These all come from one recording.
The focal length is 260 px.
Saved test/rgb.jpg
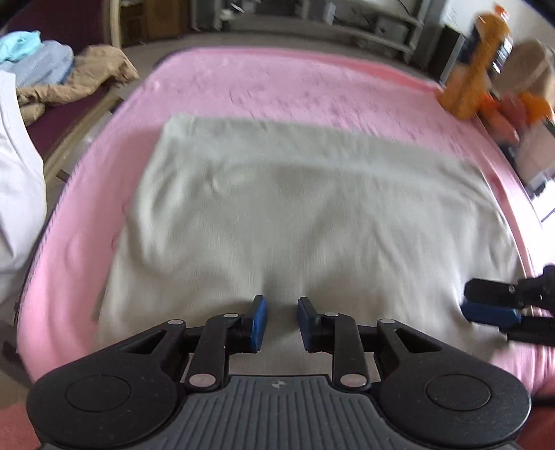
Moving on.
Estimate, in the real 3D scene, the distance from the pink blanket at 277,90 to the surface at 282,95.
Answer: 15 millimeters
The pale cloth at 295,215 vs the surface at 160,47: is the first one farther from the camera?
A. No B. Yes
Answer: A
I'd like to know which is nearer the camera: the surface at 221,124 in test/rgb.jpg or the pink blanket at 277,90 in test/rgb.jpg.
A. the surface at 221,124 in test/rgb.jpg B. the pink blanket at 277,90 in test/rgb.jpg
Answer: A
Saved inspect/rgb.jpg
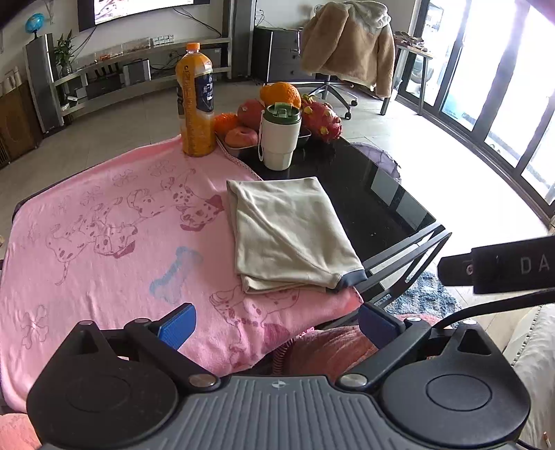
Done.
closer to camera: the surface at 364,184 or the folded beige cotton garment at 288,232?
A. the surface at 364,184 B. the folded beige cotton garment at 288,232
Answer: B
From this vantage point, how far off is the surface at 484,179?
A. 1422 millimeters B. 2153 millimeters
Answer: A
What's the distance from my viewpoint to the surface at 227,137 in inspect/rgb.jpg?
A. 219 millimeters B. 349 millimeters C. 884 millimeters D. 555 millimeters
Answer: D
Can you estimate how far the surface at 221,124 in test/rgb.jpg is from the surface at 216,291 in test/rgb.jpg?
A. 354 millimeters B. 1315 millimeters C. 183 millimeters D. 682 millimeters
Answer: C
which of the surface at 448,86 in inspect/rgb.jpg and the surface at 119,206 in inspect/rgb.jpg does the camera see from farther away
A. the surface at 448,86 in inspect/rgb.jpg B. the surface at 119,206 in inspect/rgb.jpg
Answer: A
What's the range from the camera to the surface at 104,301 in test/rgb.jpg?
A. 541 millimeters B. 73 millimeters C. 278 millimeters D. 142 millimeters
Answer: D
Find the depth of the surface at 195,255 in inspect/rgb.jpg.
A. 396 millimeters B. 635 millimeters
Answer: A
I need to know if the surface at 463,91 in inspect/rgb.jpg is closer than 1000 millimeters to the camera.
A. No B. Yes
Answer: A
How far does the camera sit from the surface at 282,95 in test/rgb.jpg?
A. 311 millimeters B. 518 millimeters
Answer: A
